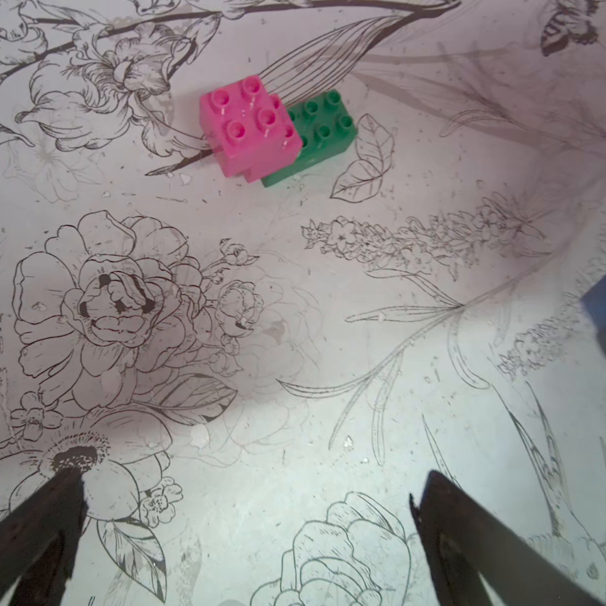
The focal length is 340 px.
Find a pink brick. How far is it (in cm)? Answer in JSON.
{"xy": [247, 125], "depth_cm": 15.8}
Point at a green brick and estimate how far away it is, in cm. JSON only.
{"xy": [326, 129], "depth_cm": 20.5}
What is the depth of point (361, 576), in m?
0.192
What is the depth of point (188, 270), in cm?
20.3
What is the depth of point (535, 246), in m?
0.240
